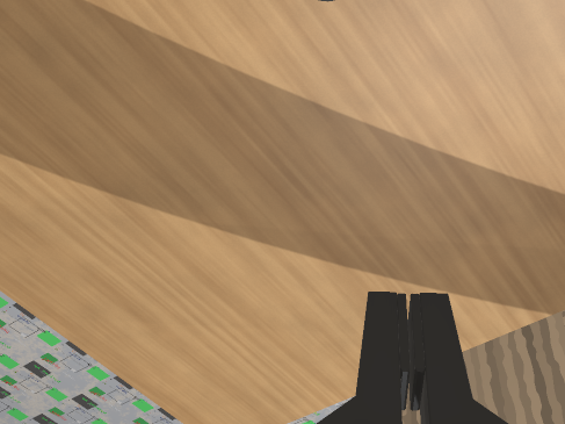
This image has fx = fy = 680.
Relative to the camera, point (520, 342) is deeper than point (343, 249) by 12.7 inches.
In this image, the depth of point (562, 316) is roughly 28.6 inches.
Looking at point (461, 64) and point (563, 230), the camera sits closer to point (461, 64).
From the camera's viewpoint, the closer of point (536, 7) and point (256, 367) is point (536, 7).
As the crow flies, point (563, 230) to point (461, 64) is 5.1 inches.
